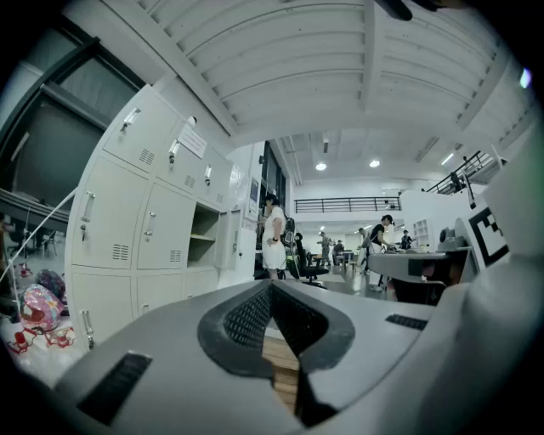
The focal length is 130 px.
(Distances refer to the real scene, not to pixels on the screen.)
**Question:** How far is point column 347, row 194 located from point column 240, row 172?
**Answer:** about 6.87 m

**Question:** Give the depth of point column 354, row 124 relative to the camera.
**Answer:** about 1.20 m

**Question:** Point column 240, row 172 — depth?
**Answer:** about 1.41 m

